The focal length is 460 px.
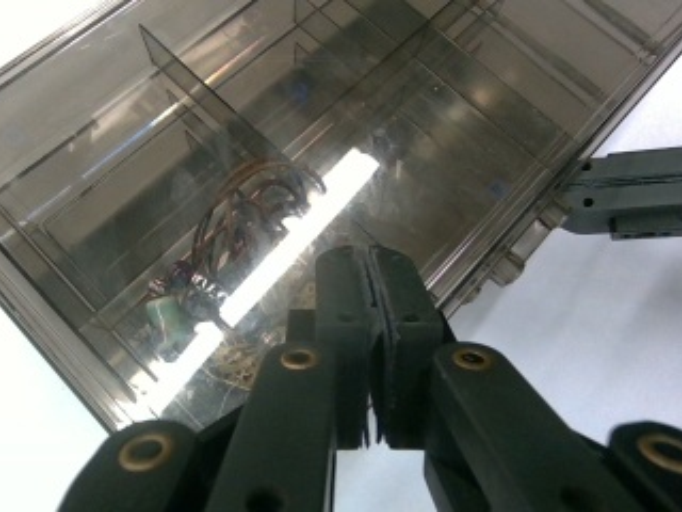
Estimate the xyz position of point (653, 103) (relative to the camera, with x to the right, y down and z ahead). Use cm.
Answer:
(18.0, -8.8, 27.6)

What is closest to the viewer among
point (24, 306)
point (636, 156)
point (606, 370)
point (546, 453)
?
point (546, 453)

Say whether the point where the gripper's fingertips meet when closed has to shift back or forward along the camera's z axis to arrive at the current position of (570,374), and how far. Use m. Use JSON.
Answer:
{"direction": "forward", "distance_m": 0.112}

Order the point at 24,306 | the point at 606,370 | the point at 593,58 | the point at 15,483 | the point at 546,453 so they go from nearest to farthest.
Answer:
the point at 546,453 < the point at 24,306 < the point at 15,483 < the point at 593,58 < the point at 606,370

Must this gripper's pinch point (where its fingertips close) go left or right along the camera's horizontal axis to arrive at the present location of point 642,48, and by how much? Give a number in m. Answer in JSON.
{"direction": "right", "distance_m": 0.117}

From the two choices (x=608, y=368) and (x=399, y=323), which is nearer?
(x=399, y=323)

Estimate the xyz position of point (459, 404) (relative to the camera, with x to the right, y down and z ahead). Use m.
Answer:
(0.016, 0.020, 0.064)

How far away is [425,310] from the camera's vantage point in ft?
0.269

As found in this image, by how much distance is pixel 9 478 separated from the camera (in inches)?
7.11

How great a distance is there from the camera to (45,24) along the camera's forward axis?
0.238 metres

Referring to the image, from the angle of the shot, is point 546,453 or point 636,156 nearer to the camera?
point 546,453

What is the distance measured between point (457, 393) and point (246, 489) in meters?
0.032

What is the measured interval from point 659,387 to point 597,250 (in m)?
0.071

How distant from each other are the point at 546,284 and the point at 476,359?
18.1 centimetres

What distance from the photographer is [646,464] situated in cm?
5.5

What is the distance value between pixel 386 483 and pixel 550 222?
12.8 cm

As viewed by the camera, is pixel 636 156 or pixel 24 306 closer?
pixel 24 306

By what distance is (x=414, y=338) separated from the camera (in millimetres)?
78

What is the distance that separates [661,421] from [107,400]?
9.82 inches

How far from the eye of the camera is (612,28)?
0.198 m

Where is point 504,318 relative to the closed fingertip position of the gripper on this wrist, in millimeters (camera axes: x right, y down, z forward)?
(75, 24, 115)

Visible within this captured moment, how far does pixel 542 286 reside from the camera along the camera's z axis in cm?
23.5

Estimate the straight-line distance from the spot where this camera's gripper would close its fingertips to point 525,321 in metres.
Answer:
0.146

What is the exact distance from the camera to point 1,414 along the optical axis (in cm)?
18.6

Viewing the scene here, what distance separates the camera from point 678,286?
245 mm

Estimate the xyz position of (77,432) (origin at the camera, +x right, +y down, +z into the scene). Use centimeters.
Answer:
(-11.2, 7.5, 18.9)

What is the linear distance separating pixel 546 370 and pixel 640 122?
0.510 feet
